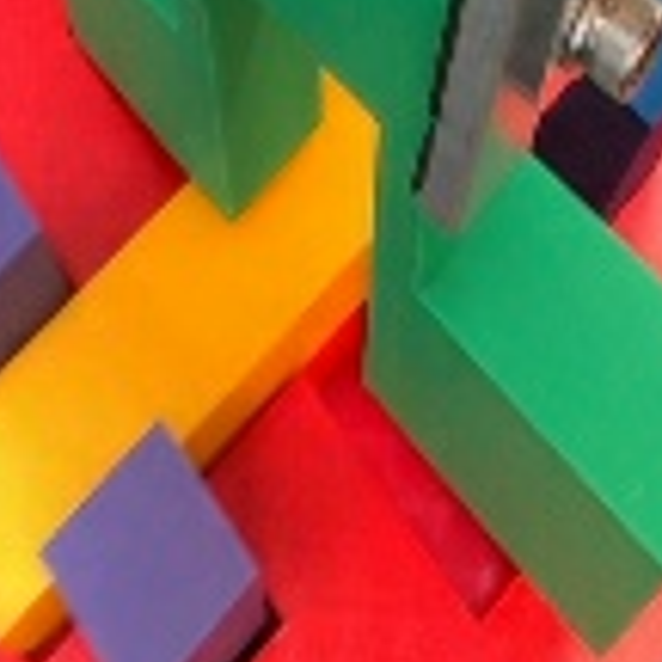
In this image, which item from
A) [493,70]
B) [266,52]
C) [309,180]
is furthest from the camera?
[309,180]

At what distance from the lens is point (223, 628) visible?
7.31 inches

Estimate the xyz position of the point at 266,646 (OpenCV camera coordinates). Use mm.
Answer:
(-15, 55, 231)

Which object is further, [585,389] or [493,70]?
[585,389]

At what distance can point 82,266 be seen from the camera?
0.821 feet

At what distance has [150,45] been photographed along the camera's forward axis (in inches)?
8.22

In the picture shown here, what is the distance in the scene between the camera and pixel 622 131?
213 mm

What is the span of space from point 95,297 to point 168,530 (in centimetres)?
5.6

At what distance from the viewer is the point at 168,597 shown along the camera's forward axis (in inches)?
7.02

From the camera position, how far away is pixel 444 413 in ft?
0.641

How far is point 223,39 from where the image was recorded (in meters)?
0.186

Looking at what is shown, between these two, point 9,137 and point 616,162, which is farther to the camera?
point 9,137

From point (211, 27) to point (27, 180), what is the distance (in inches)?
3.81

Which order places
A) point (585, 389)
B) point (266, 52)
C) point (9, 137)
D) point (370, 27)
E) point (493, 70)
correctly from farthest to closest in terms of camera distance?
point (9, 137) > point (266, 52) > point (585, 389) > point (370, 27) > point (493, 70)

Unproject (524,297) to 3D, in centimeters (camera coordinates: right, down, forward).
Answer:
(3.4, -0.5, 17.6)

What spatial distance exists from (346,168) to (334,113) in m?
0.012

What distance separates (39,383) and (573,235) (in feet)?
0.382

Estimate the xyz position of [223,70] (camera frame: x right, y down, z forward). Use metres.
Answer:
(-0.022, -0.040, 0.192)

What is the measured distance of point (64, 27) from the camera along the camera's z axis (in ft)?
0.879

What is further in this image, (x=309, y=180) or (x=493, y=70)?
(x=309, y=180)

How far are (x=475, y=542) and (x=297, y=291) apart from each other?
93 millimetres

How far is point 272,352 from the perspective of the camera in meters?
0.222

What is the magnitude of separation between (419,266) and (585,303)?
0.030m
